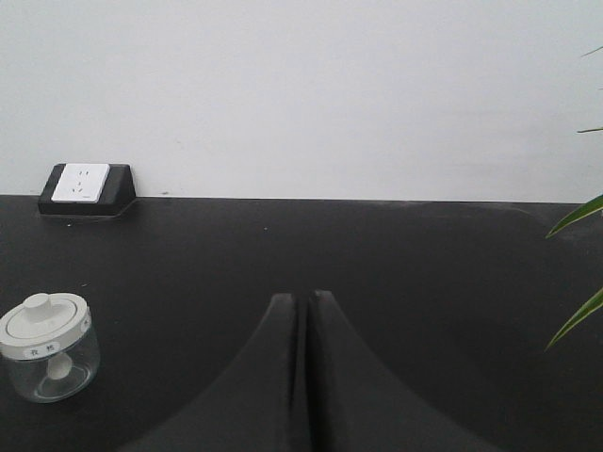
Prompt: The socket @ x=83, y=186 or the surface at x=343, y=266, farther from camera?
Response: the socket @ x=83, y=186

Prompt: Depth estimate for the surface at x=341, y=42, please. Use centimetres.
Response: 77 cm

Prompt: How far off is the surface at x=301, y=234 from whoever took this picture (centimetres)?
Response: 76 cm

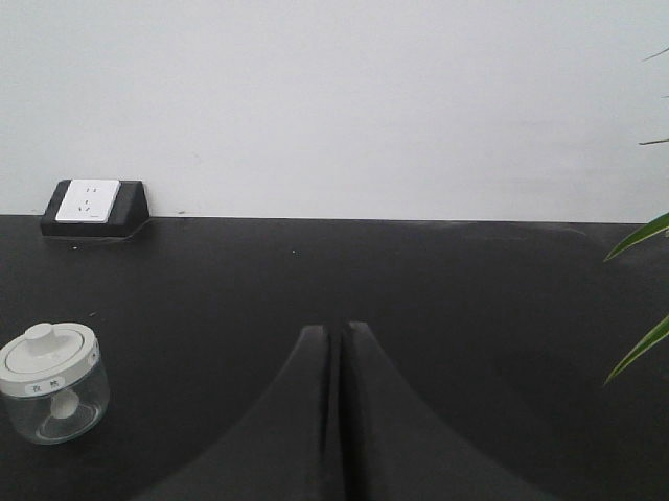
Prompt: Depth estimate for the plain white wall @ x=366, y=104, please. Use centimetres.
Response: 81 cm

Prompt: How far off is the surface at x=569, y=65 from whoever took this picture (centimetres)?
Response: 76 cm

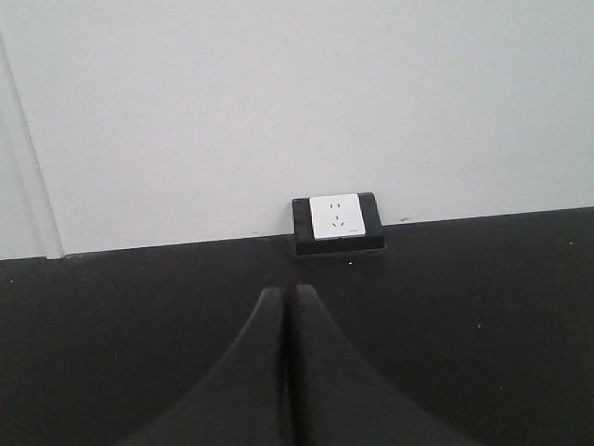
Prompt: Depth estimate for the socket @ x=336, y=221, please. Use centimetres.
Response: 77 cm

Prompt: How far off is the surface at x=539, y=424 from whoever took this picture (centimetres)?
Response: 42 cm

